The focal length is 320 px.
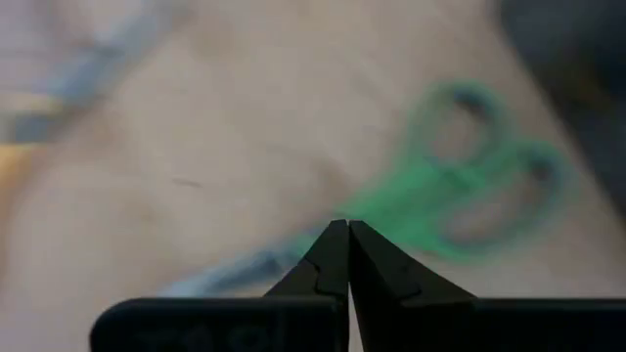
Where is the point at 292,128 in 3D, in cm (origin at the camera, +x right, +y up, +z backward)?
(-1.0, 2.2, -14.4)

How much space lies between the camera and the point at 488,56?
6.10 inches

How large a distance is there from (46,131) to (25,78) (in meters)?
0.029

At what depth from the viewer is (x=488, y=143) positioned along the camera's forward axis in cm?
14.7

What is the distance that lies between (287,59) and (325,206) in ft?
0.238

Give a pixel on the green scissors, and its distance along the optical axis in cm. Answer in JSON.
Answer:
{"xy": [445, 200], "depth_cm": 14.1}

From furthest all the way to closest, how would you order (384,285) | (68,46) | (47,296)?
(68,46) → (47,296) → (384,285)

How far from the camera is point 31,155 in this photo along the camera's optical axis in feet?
0.449

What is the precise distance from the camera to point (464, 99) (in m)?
0.150

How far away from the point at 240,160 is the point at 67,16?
0.111 m

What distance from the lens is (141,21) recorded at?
15.0 centimetres

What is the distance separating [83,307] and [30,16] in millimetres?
138

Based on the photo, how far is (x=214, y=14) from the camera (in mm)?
153

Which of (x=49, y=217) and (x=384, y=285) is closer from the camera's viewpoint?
(x=384, y=285)

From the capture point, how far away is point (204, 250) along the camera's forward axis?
0.133 m

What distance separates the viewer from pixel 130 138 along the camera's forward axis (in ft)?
0.459

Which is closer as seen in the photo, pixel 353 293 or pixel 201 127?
pixel 353 293

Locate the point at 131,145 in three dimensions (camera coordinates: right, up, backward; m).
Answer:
(-0.082, 0.014, -0.139)
